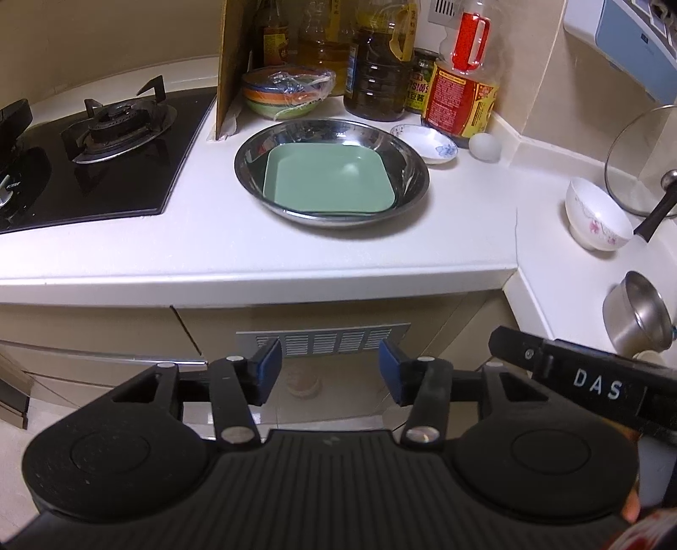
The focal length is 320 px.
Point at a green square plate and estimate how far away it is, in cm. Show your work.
Pixel: (325, 178)
Opposite edges: (265, 176), (388, 179)
Span in pixels = √((388 - 265)² + (179 - 176)²) = 123 px
Actual span ≈ 14.2 cm
Depth = focal length · actual span / span in pixels = 320 · 14.2 / 123 = 36.9 cm
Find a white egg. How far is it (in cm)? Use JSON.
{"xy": [485, 147], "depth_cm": 42.7}
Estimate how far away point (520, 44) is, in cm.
35.1
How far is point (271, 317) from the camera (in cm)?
35.7
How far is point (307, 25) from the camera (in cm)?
45.5
